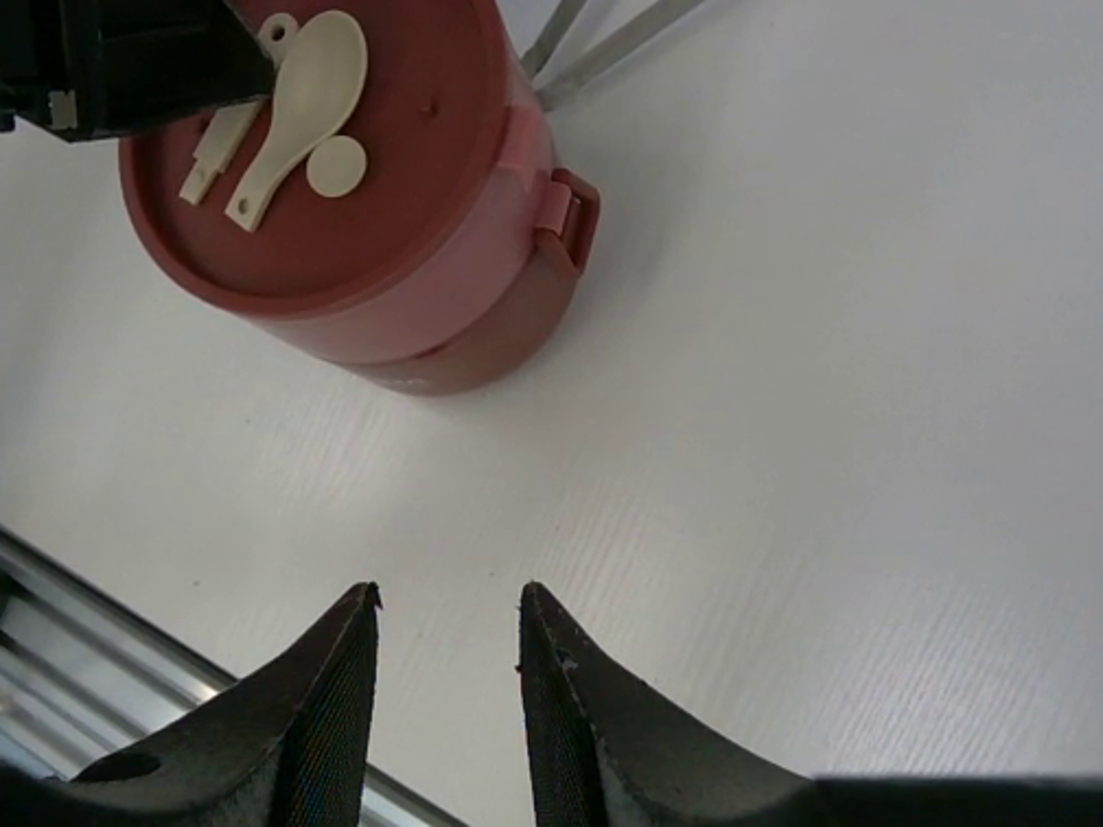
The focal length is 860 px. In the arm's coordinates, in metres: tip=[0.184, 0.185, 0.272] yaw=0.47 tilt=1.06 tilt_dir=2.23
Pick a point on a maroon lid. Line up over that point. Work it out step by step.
Maroon lid: at (427, 123)
Spot straight below the gripper: (622, 604)
Offset right in the image ≈ -0.041 m
Offset up in the image ≈ 0.153 m
Image right, in the arm's axes = (cos(yaw), sin(yaw)) = (cos(0.47), sin(0.47)) = (0.892, 0.453)
Image up, in the arm's axes = (-sin(yaw), cos(yaw)) = (-0.453, 0.892)
Move = offset right × image right + offset up × image up = -0.041 × (0.892, 0.453) + 0.153 × (-0.453, 0.892) = (-0.106, 0.118) m
New position = tip + move = (0.184, 0.185) + (-0.106, 0.118) = (0.078, 0.303) m
Length of the move = √((-0.106)² + 0.118²) = 0.159 m
Lined up before moving (within 0.02 m)? 0.159 ≥ 0.02, so no
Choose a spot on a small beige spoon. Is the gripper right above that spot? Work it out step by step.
Small beige spoon: at (320, 84)
Spot straight below the gripper: (622, 604)
Offset right in the image ≈ -0.075 m
Offset up in the image ≈ 0.167 m
Image right, in the arm's axes = (cos(yaw), sin(yaw)) = (cos(0.47), sin(0.47)) = (0.892, 0.453)
Image up, in the arm's axes = (-sin(yaw), cos(yaw)) = (-0.453, 0.892)
Move = offset right × image right + offset up × image up = -0.075 × (0.892, 0.453) + 0.167 × (-0.453, 0.892) = (-0.143, 0.115) m
New position = tip + move = (0.184, 0.185) + (-0.143, 0.115) = (0.041, 0.300) m
Length of the move = √((-0.143)² + 0.115²) = 0.184 m
Lined up (within 0.02 m)? 0.184 ≥ 0.02, so no
